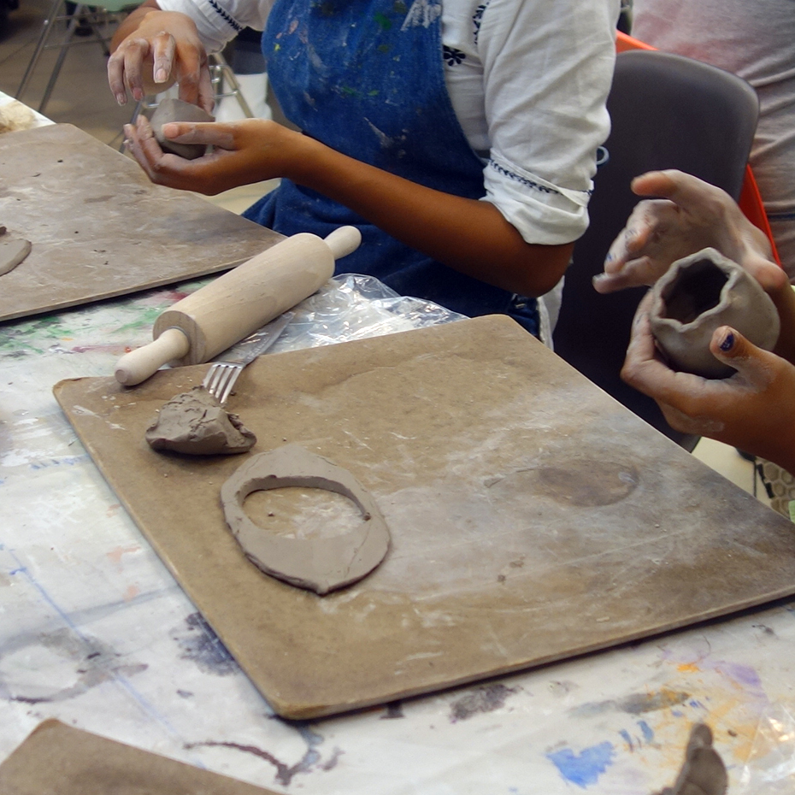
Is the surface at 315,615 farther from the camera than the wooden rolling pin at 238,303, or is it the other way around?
the wooden rolling pin at 238,303
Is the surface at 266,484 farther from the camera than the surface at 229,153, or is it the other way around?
the surface at 229,153
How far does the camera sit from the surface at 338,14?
around 56.3 inches
